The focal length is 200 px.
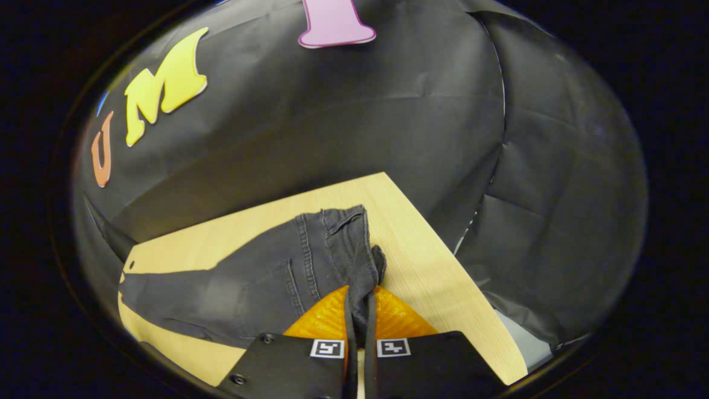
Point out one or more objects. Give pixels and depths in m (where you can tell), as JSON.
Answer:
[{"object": "waistband", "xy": [363, 269]}, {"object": "pale wooden table", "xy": [417, 245], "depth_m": 0.262}]

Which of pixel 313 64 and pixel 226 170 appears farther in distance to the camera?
pixel 226 170

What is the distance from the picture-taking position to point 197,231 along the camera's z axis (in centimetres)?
41.2

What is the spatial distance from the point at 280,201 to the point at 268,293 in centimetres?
29.1

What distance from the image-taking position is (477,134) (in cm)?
43.0

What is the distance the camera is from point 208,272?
10.20 inches

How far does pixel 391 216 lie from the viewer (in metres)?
0.332

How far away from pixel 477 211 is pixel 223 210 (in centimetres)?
85.9

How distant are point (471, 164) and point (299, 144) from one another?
18.43 inches

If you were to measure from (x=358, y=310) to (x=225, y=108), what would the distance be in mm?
452

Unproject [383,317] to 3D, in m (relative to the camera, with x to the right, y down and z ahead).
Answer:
(0.015, 0.071, 0.084)

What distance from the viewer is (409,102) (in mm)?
397

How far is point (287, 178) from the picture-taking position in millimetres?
452

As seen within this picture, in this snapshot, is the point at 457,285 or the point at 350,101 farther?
the point at 350,101

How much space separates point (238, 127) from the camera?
33.6 cm

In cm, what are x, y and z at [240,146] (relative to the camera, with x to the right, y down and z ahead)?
(-25.4, -13.7, 36.3)

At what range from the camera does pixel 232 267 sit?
0.871ft
